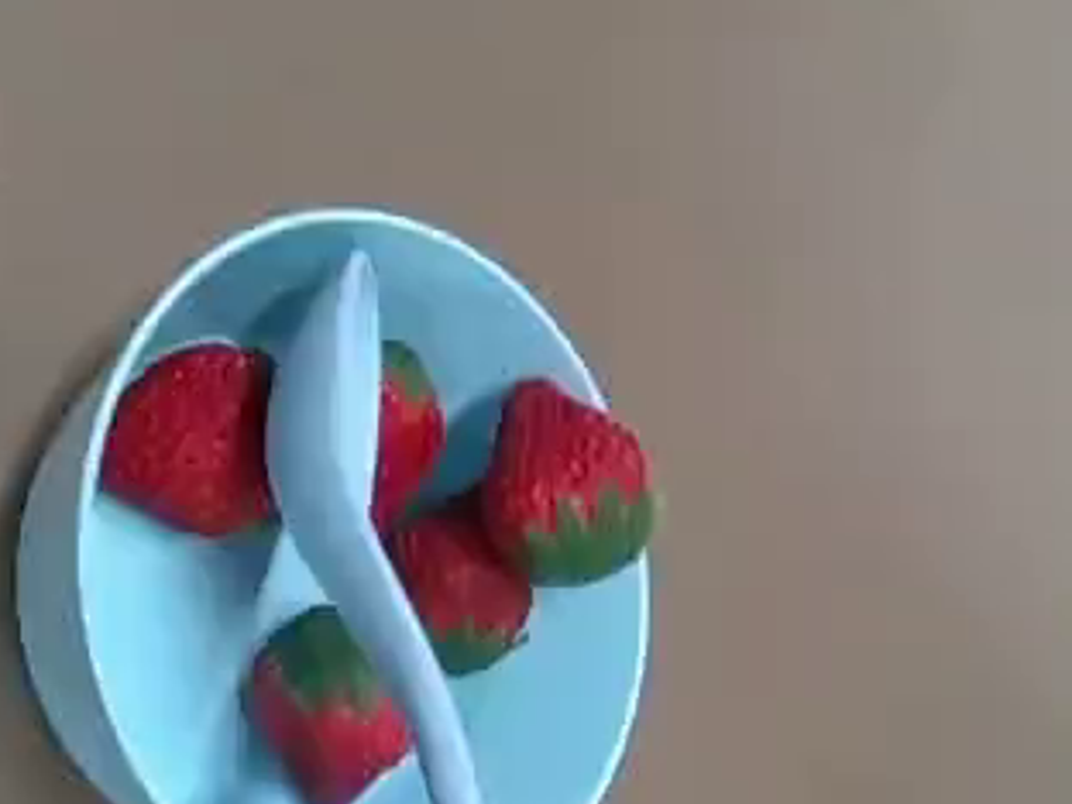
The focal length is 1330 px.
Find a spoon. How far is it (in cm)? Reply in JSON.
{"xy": [324, 414], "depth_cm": 20.8}
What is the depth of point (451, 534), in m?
0.252
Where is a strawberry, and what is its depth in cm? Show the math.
Pixel: (568, 506)
Opposite edges: (544, 581), (594, 410)
Span in the image = √((594 − 544)² + (581 − 410)²) = 178 px
Actual span ≈ 3.2 cm
Distance from the camera = focal length × actual span / span in the image = 1330 × 3.2 / 178 = 23.9 cm
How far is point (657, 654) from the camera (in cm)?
33.4
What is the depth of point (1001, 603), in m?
0.456
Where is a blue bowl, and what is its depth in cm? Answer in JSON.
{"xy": [132, 603], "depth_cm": 22.8}
